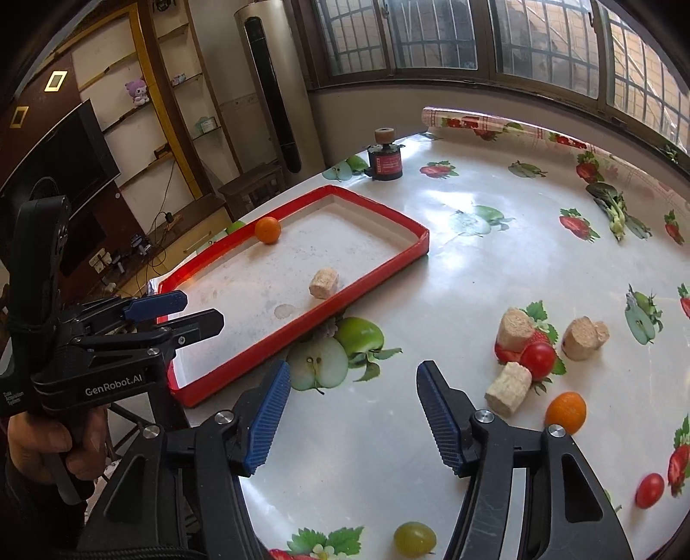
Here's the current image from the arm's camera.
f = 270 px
### Checking: how far is pixel (224, 188) from my camera right now (mm)?
1448 mm.

### i need the depth for pixel (521, 471)
(Unit: mm)
131 mm.

### what is distance of pixel (288, 271) to the camera
(Unit: mm)
303 mm.

### How much greater is the camera distance to pixel (239, 167) than to pixel (403, 489) (mm)?
1632 mm.

### Quick one: depth of pixel (467, 114) (mm)?
445 mm.

### Find the depth of pixel (355, 68). (Unit: mm)
1477 mm.

### Based on this photo, what's the distance between pixel (288, 271) and pixel (355, 68) (mm)?
2087 mm.

